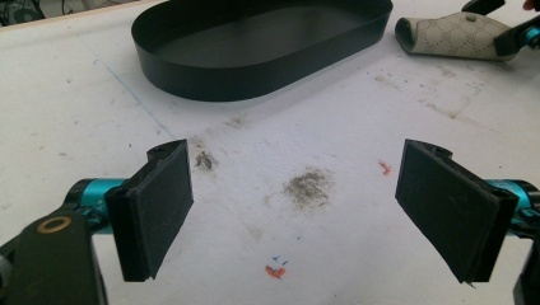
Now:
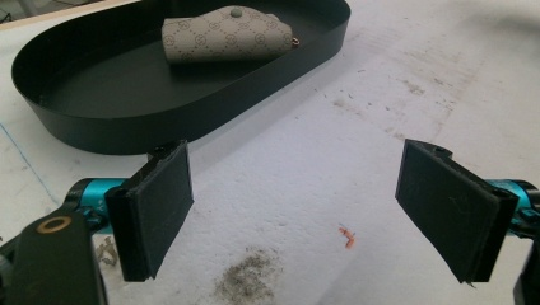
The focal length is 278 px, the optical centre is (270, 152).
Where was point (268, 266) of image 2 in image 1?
[323, 179]
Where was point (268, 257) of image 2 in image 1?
[323, 174]
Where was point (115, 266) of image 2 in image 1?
[210, 168]
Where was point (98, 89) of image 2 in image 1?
[183, 56]
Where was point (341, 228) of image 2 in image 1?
[380, 162]
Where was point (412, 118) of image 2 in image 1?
[443, 94]
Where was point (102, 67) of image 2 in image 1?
[183, 41]
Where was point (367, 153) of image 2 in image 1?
[402, 115]
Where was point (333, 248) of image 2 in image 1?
[373, 174]
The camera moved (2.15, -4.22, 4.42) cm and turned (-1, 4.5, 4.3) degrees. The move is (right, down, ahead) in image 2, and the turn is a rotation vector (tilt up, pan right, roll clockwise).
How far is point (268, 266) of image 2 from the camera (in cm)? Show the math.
Match in image 1: (323, 179)
Lens distortion: small
Without the rotation = (323, 179) rotated by (1, -4.5, -4.3) degrees = (302, 171)
Shift in y = 171 − 266 = -95 px
Pixels from centre = 171 − 152 = 19 px
Depth = (focal length × move down − pixels from centre × move ahead) ÷ shift = (278 × (-4.22) − 19 × 4.42) ÷ (-95) = (-1173.16 − 83.98) ÷ (-95) = -1257.14 ÷ (-95) = 13.2 cm
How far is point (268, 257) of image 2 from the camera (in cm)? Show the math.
Match in image 1: (323, 174)
Lens distortion: small
Without the rotation = (323, 174) rotated by (1, -4.5, -4.3) degrees = (302, 166)
Shift in y = 166 − 257 = -91 px
Pixels from centre = 166 − 152 = 14 px
Depth = (focal length × move down − pixels from centre × move ahead) ÷ shift = (278 × (-4.22) − 14 × 4.42) ÷ (-91) = (-1173.16 − 61.88) ÷ (-91) = -1235.04 ÷ (-91) = 13.6 cm
